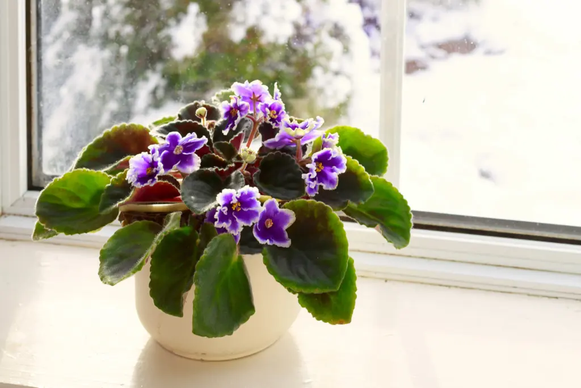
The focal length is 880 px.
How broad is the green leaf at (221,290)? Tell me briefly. About 3.9 cm, judging by the image.
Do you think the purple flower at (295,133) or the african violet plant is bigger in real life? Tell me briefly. I think the african violet plant.
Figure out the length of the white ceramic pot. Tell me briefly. Roughly 12.0 cm at its longest.
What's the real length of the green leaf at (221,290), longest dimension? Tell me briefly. About 7.0 cm, I think.
